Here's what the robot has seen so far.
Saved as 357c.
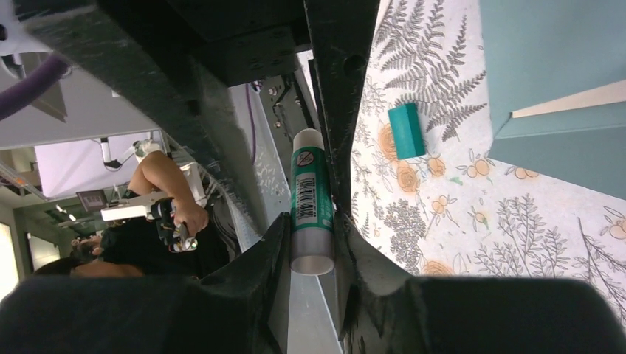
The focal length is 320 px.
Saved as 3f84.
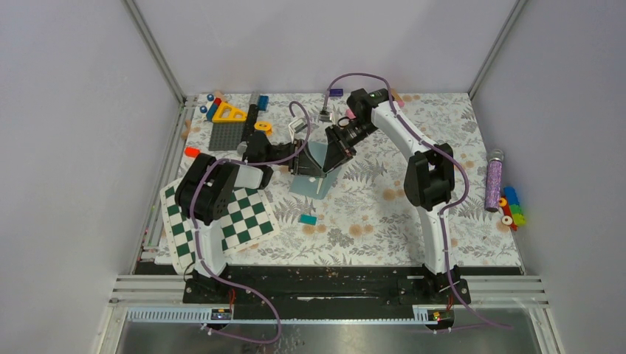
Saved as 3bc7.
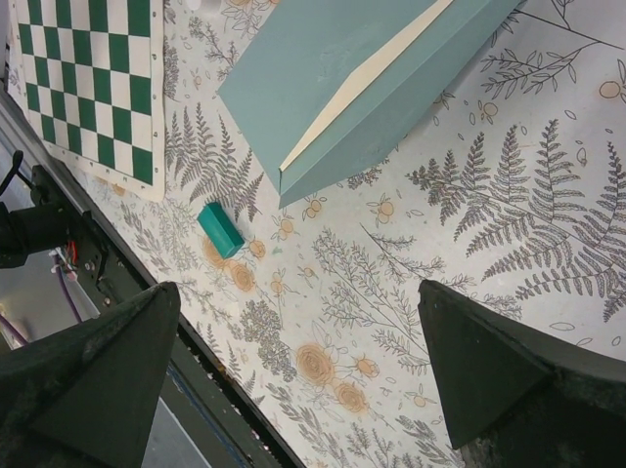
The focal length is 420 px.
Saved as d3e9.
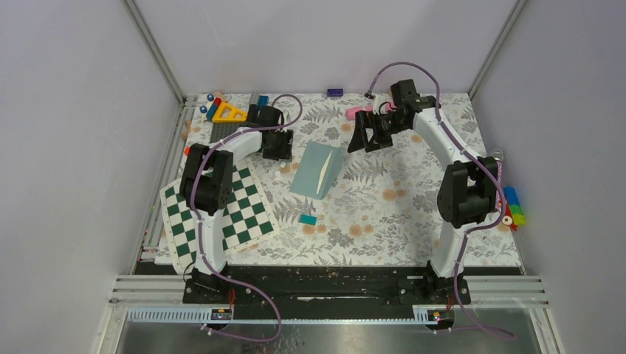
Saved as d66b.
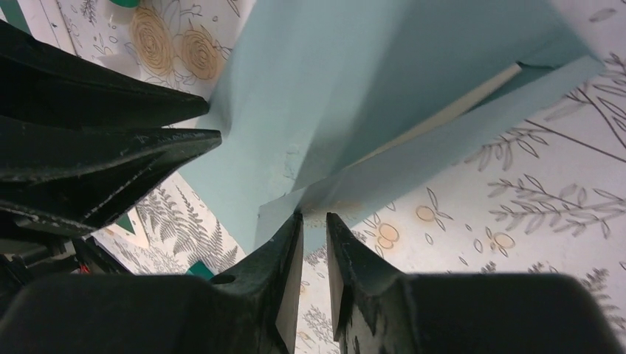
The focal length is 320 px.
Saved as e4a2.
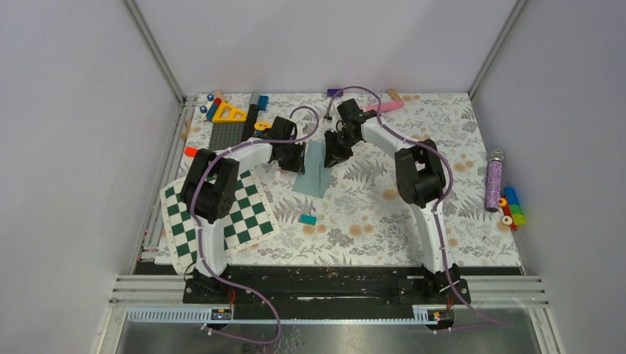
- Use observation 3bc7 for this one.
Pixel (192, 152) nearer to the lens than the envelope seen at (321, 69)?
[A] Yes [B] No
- [B] No
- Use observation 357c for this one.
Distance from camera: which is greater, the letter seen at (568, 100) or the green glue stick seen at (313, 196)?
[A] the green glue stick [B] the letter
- [B] the letter
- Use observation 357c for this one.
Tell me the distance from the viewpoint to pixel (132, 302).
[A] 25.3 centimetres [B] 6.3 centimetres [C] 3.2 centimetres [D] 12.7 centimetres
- [C] 3.2 centimetres
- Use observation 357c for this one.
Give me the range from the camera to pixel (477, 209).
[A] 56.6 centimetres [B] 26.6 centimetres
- [B] 26.6 centimetres
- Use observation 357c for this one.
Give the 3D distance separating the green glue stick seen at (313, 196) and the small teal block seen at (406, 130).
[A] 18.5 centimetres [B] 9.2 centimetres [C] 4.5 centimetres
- [A] 18.5 centimetres
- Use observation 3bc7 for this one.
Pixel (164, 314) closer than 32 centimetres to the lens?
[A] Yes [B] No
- [A] Yes
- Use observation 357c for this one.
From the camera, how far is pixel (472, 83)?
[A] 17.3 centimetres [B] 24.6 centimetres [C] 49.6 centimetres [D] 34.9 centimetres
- [B] 24.6 centimetres
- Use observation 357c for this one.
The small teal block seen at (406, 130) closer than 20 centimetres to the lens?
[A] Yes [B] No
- [B] No
